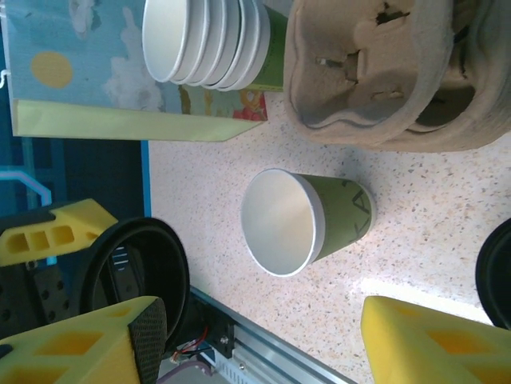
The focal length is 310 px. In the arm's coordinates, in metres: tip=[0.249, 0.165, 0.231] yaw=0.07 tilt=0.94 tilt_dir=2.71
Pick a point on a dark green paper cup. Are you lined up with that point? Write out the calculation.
Dark green paper cup: pixel (304, 221)
Where the gripper would land if lowered straight down: (486, 226)
Error right in the picture ≈ -0.140 m
Error up in the picture ≈ -0.005 m
Picture right, in the arm's axes = (cos(yaw), sin(yaw)) = (cos(0.07), sin(0.07)) = (0.998, 0.070)
Picture up, in the arm's axes = (-sin(yaw), cos(yaw)) = (-0.070, 0.998)
Move = error right × picture right + error up × picture up = -0.140 × (0.998, 0.070) + (-0.005) × (-0.070, 0.998) = (-0.139, -0.015) m
New position = tip + move = (0.249, 0.165) + (-0.139, -0.015) = (0.110, 0.150) m
Distance to move = √((-0.139)² + (-0.015)²) = 0.140 m
Lined up (within 0.02 m)? 0.140 ≥ 0.02, so no
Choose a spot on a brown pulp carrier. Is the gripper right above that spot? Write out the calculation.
Brown pulp carrier: pixel (383, 72)
Where the gripper would land if lowered straight down: (486, 226)
Error right in the picture ≈ -0.030 m
Error up in the picture ≈ 0.102 m
Picture right, in the arm's axes = (cos(yaw), sin(yaw)) = (cos(0.07), sin(0.07)) = (0.998, 0.070)
Picture up, in the arm's axes = (-sin(yaw), cos(yaw)) = (-0.070, 0.998)
Move = error right × picture right + error up × picture up = -0.030 × (0.998, 0.070) + 0.102 × (-0.070, 0.998) = (-0.037, 0.100) m
New position = tip + move = (0.249, 0.165) + (-0.037, 0.100) = (0.212, 0.265) m
Distance to move = √((-0.037)² + 0.100²) = 0.107 m
Lined up (within 0.02 m)? 0.107 ≥ 0.02, so no
